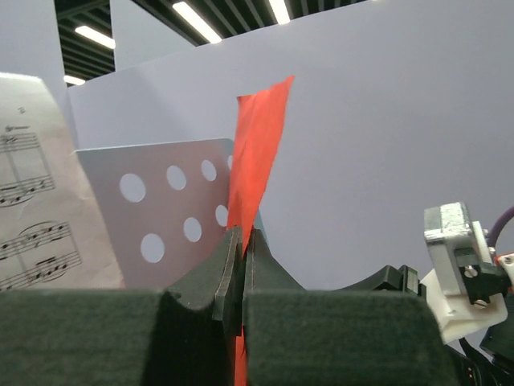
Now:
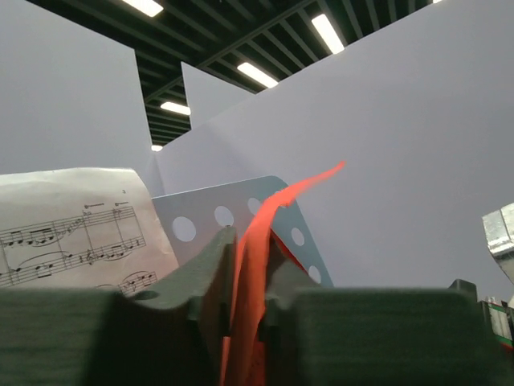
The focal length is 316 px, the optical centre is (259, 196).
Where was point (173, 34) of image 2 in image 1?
out of view
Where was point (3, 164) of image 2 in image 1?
out of view
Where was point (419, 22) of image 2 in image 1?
[362, 14]
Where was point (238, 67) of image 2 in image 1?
[175, 7]
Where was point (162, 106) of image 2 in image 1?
[78, 30]
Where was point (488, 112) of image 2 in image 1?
[402, 113]
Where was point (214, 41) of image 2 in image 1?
out of view
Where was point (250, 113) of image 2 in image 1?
[186, 67]
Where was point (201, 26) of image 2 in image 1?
out of view
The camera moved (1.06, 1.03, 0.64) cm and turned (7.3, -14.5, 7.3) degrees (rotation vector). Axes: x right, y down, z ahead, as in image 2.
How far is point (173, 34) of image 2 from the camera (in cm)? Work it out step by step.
In image 1: out of view, so can't triangulate
Depth ≈ 215.6 cm
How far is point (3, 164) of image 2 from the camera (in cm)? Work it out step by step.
In image 1: out of view, so can't triangulate
Depth ≈ 51.9 cm
